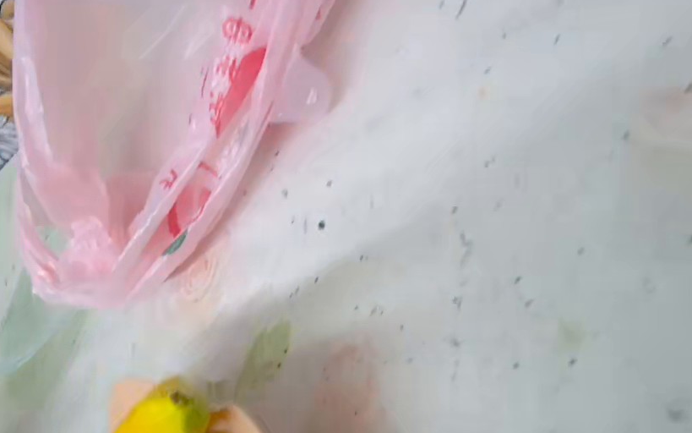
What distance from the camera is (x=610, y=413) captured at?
0.20 m

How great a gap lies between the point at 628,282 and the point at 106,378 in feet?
1.18

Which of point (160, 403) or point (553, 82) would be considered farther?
point (553, 82)

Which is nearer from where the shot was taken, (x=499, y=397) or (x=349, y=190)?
(x=499, y=397)

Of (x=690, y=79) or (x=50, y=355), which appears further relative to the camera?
(x=50, y=355)

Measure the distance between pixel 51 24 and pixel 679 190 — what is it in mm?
396

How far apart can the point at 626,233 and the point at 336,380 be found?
0.14 meters

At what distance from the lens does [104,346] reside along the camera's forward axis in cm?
42.8

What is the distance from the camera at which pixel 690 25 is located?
0.762ft

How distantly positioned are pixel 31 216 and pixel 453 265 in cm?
31.3

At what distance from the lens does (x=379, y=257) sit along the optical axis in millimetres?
286

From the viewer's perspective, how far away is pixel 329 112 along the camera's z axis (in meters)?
0.35

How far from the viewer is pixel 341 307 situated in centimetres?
29.0

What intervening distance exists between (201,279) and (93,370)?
0.14m

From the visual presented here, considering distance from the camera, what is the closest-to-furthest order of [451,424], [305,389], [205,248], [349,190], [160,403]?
[160,403], [451,424], [305,389], [349,190], [205,248]

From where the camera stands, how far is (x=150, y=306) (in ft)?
1.33

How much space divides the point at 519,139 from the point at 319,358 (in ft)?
0.44

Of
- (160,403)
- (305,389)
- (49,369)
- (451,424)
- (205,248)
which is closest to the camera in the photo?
(160,403)

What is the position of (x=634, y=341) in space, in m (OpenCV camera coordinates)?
(0.096, 0.041, 0.207)

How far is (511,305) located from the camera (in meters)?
0.24

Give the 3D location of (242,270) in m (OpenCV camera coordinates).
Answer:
(-0.068, 0.033, 0.352)

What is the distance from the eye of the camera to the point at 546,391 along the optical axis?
0.718 feet

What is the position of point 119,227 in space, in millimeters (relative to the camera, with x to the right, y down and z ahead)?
(-157, 8, 370)
